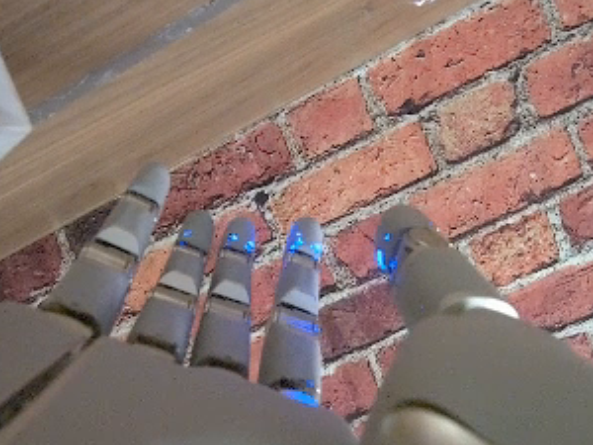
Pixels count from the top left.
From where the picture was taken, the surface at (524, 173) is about 50.4 centimetres away.
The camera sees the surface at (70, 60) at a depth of 22.0 centimetres.
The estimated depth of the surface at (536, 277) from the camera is 50.8 centimetres.
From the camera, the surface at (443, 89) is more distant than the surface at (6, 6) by 33.5 centimetres.
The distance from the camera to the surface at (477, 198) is 50.5 centimetres.
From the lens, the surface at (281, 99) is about 47.0 centimetres away.
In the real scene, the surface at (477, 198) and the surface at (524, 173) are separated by 5.4 centimetres, point to point.
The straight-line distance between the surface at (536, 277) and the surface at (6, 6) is 52.4 centimetres.
